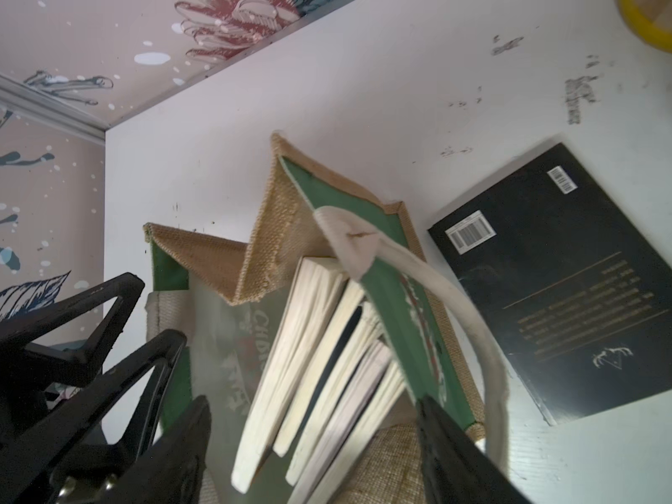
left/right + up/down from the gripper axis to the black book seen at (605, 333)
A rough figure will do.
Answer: It's 26 cm right and 9 cm down in the gripper's frame.
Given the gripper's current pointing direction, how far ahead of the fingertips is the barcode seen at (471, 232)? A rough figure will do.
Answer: Approx. 22 cm.
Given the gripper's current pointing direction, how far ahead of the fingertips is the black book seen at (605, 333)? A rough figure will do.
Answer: Approx. 13 cm.
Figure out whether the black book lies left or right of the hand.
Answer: Hmm, right.
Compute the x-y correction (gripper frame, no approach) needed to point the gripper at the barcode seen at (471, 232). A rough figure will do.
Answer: The alignment correction needed for the barcode seen at (471, 232) in the gripper's frame is 17 cm right and 3 cm down.
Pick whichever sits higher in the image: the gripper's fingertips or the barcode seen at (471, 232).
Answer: In the image, the barcode seen at (471, 232) appears higher than the gripper's fingertips.
